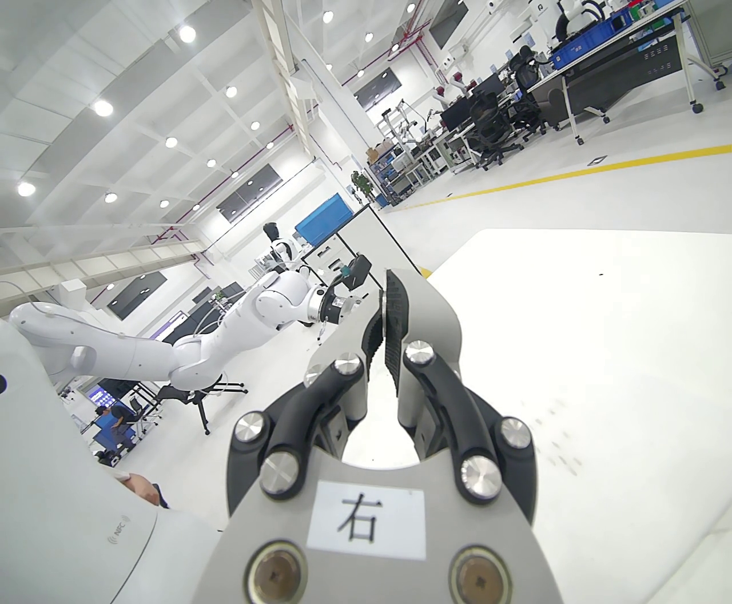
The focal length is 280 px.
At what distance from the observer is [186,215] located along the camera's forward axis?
6.291 m

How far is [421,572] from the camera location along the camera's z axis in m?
0.047

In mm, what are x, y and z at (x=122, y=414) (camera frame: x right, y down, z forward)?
(-4720, 2311, 4832)

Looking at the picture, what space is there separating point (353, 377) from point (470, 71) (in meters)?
7.893

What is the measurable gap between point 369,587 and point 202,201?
25.485 ft

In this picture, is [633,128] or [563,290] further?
[633,128]

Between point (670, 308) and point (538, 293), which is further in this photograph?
point (538, 293)

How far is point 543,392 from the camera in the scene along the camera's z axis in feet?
0.993

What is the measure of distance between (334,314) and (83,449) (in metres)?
0.433

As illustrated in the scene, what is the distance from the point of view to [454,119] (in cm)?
494.1

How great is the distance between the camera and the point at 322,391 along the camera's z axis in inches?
3.22

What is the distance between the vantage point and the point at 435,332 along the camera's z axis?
0.101 meters

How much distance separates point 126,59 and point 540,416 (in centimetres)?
432.6

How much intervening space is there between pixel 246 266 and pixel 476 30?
7.077 m

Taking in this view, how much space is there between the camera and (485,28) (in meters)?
5.112

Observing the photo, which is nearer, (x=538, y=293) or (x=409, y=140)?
(x=538, y=293)

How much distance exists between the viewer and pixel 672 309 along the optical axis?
0.266 metres

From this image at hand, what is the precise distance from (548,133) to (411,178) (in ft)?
10.417

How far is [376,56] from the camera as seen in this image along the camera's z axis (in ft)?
20.438

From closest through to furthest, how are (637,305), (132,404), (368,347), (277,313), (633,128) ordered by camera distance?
(368,347), (637,305), (277,313), (633,128), (132,404)

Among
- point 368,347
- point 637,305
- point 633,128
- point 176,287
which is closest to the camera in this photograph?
point 368,347

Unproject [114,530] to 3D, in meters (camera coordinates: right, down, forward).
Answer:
(-0.330, 0.305, 0.305)

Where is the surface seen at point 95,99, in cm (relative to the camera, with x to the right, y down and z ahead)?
(-296.2, -207.6, 257.8)
